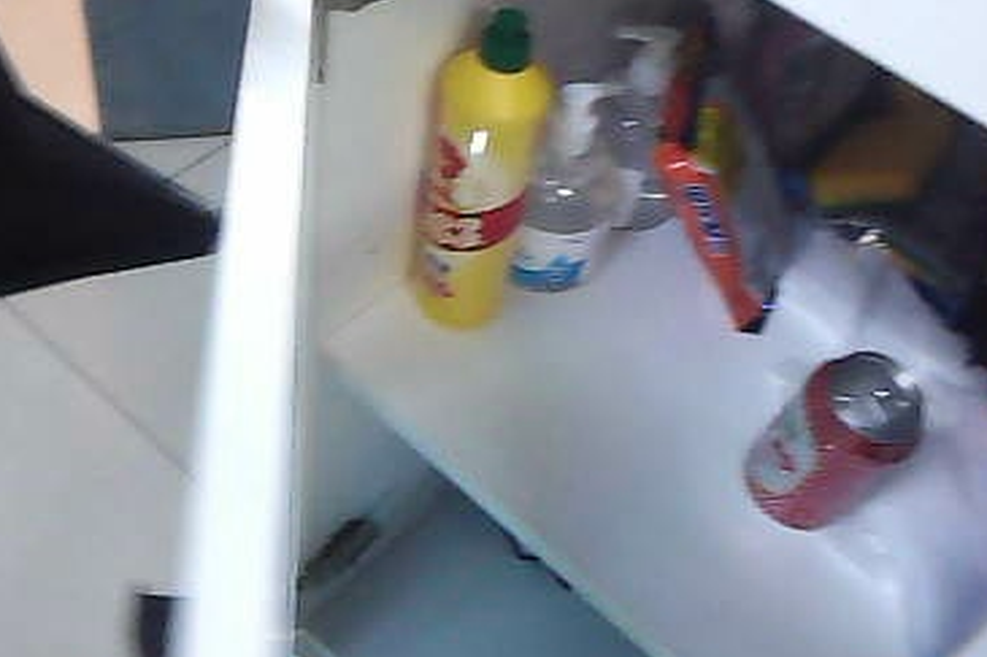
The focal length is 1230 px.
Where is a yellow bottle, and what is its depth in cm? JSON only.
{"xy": [490, 93], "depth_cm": 65.4}
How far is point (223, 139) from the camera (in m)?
1.589
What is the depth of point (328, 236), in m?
0.697
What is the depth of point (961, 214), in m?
0.855
